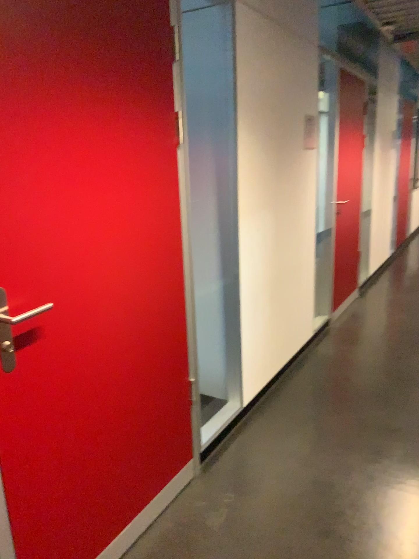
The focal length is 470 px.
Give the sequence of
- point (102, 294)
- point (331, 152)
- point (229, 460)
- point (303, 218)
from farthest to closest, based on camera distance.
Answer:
point (331, 152) → point (303, 218) → point (229, 460) → point (102, 294)

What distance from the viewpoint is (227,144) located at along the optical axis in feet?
7.55

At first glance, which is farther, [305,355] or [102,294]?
[305,355]

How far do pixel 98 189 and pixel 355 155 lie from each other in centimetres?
343

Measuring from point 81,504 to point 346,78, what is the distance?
3.64 m

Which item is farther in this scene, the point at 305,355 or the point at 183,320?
the point at 305,355

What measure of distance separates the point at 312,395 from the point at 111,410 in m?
1.62

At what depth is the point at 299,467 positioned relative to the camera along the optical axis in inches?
87.4

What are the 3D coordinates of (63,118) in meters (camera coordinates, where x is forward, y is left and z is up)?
(1.33, 0.41, 0.44)

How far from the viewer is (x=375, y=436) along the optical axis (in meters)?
2.44

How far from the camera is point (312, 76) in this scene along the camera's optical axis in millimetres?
3104

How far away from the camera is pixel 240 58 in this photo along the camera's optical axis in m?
2.24

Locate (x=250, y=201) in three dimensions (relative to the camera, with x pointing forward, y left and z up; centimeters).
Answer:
(247, -22, 38)

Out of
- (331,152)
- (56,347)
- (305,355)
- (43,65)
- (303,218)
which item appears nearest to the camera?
(43,65)

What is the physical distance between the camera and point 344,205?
13.7 feet

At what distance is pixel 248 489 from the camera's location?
2.09 metres

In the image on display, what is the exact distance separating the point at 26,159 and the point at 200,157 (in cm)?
133

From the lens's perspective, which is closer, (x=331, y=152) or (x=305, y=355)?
(x=305, y=355)

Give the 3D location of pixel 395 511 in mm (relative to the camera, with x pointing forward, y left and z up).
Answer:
(1929, -770, -981)

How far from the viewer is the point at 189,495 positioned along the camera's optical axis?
6.78ft

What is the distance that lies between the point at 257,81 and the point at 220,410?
1.80 m

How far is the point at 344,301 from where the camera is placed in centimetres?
454

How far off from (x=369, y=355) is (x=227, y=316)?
4.75 feet
